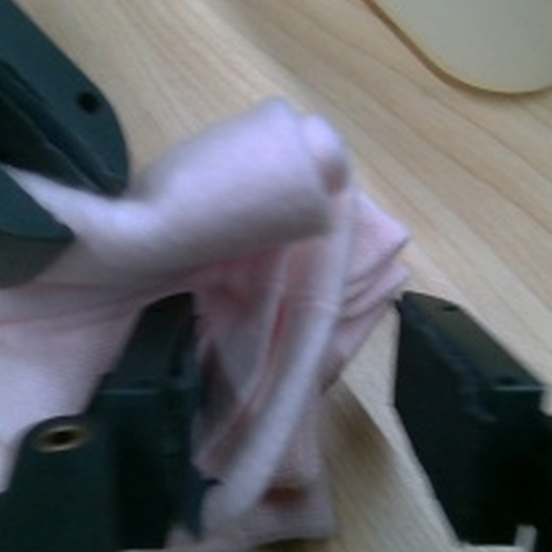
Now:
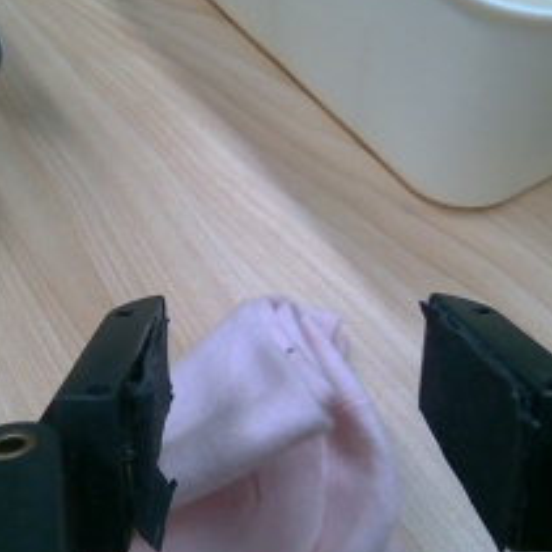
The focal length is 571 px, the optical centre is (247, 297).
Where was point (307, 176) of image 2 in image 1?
[303, 43]
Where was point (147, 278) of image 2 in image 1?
hidden
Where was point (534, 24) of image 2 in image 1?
out of view
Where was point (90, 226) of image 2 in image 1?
hidden
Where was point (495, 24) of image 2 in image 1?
out of view
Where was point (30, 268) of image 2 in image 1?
out of view
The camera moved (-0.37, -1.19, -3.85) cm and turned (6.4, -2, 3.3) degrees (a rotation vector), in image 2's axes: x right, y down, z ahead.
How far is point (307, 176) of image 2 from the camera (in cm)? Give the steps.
Same point in image 1: (303, 43)
Lens distortion: small
Corrected for the turn = (303, 43) rotated by (-6.4, 2, -3.3) degrees = (308, 112)
Parallax in y = 112 - 176 = -64 px
Pixels from centre = 112 - 297 = -185 px
Depth = (focal length × move down - pixels from centre × move ahead) / parallax = (571 × (-1.19) - (-185) × (-3.85)) / (-64) = (-679.49 - 712.25) / (-64) = -1391.74 / (-64) = 21.7 cm
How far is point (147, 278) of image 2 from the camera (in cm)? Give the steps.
Same point in image 1: hidden, so can't triangulate
Estimated depth ≈ 18.8 cm
